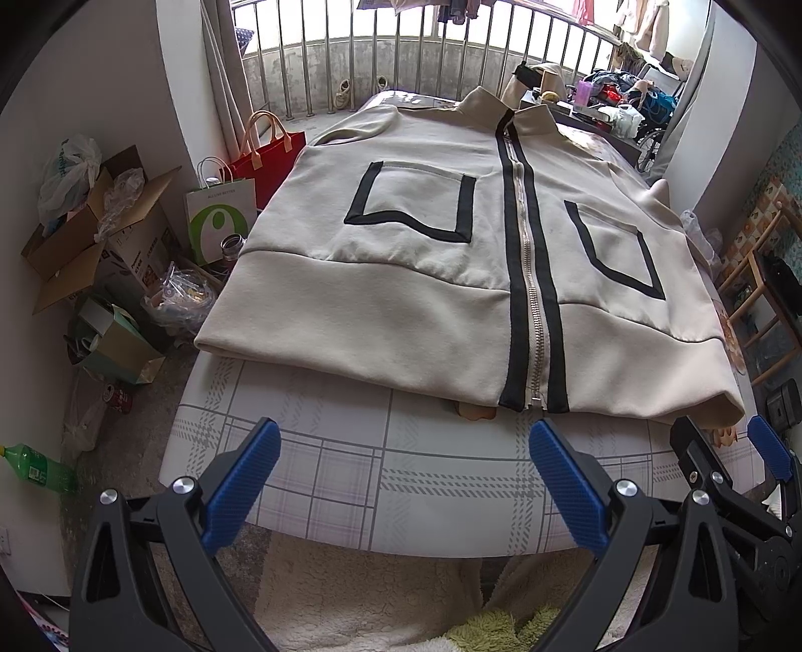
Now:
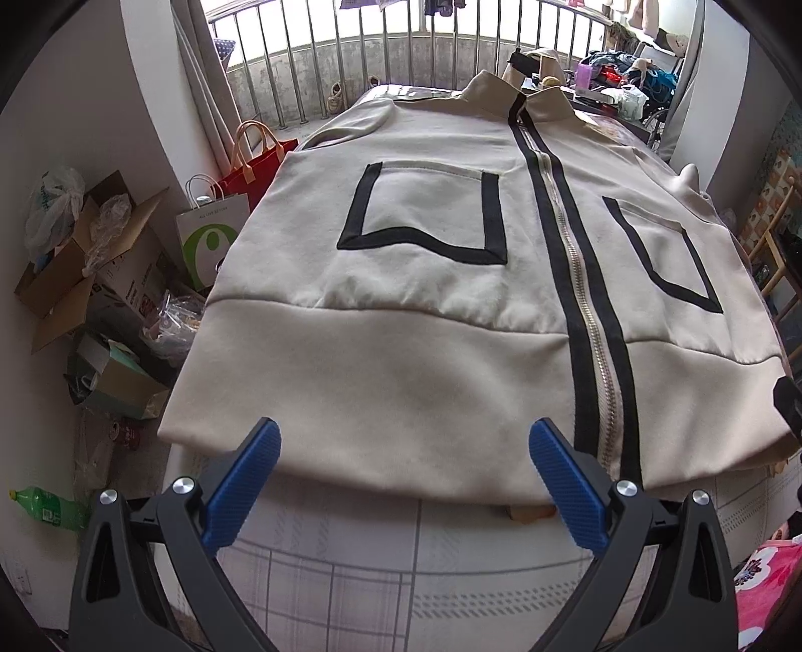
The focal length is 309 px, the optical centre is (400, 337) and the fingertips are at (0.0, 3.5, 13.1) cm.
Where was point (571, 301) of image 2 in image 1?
[517, 271]
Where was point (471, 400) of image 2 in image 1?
[431, 324]
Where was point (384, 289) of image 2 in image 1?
[377, 250]
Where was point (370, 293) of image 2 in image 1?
[366, 252]
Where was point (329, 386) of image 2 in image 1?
[332, 310]
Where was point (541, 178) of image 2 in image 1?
[512, 183]
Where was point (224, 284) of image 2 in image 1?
[256, 240]
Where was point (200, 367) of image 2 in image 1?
[235, 295]
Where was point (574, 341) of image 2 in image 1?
[514, 296]
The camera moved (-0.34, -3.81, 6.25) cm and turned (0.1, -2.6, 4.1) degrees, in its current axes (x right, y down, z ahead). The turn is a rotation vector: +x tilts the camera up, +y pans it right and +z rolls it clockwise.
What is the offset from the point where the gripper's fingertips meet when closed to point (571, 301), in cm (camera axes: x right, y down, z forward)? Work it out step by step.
Same point in image 1: (517, 271)
Lens distortion: too large to triangulate
Estimated depth ≈ 16.9 cm
Right of the camera ≈ 10.5 cm
Down from the camera ≈ -2.2 cm
From the fingertips = (right, down, depth) - fingertips = (10.5, -2.2, 16.9) - (0.0, 3.5, 13.1) = (10.5, -5.7, 3.8) cm
Would closing now pinch that exact spot? no
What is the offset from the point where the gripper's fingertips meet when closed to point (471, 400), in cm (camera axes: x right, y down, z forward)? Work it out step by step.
Same point in image 1: (431, 324)
Lens distortion: small
With the camera's turn undone = (431, 324) rotated by (-0.1, 2.6, -4.1) degrees = (444, 322)
Parallax in y = 322 - 400 = -78 px
Pixels from centre = 322 - 337 = -15 px
Depth = (focal length × move down - pixels from centre × move ahead) / parallax = (309 × (-3.81) - (-15) × 6.25) / (-78) = (-1177.29 - (-93.75)) / (-78) = -1083.54 / (-78) = 13.9 cm
Right of the camera ≈ 3.3 cm
Down from the camera ≈ 3.0 cm
From the fingertips = (right, down, depth) - fingertips = (3.3, 3.0, 13.9) - (0.0, 3.5, 13.1) = (3.3, -0.5, 0.8) cm
Would closing now pinch that exact spot? maybe
